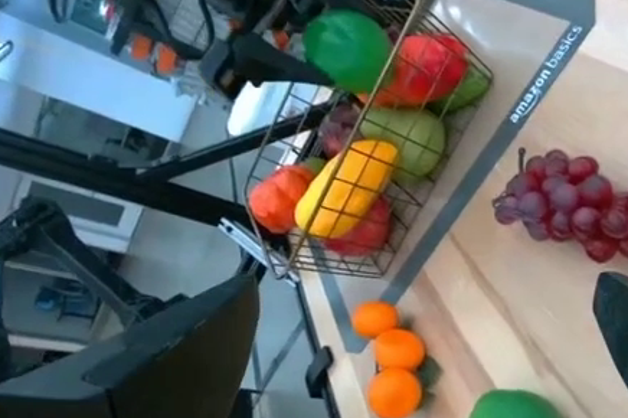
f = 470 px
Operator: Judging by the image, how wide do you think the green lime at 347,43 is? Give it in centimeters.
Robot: 7 cm
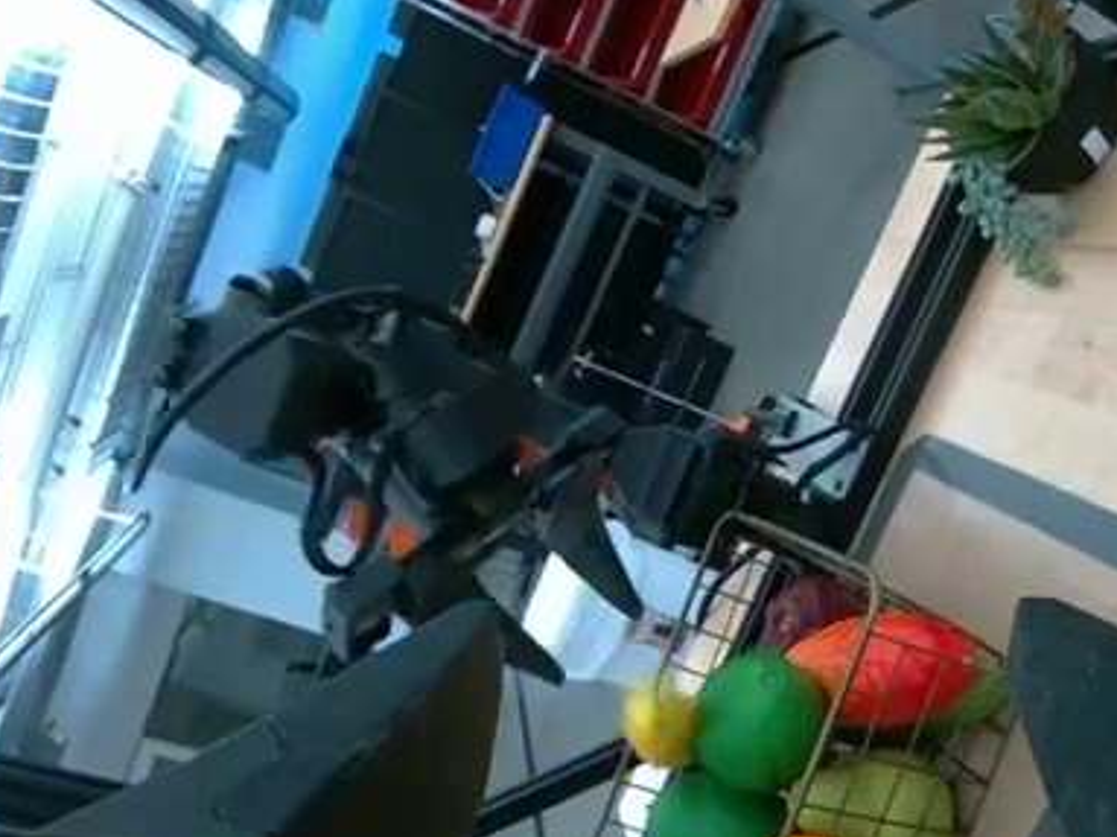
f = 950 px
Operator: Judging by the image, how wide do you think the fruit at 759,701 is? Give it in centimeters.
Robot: 6 cm
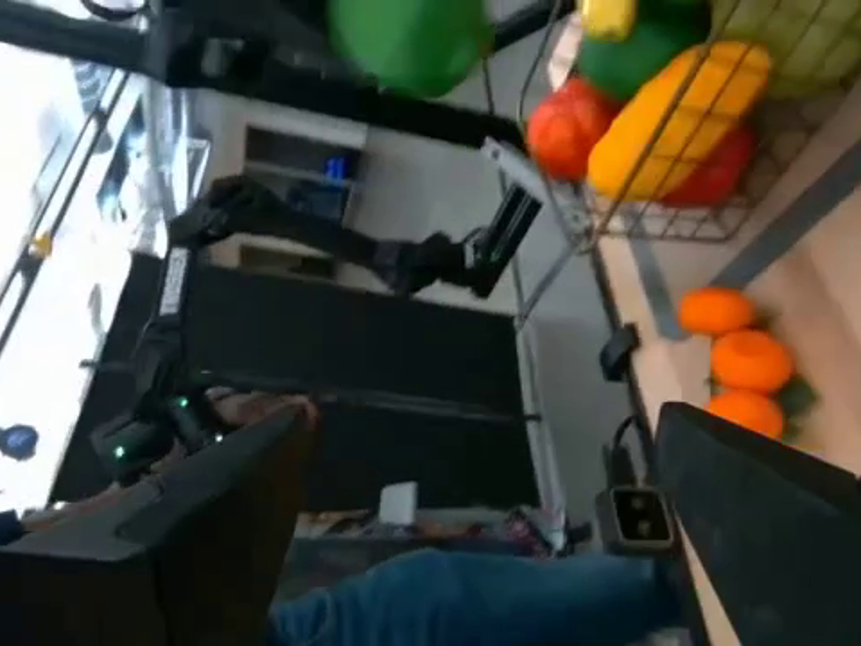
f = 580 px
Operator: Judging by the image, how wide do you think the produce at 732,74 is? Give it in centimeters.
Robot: 5 cm
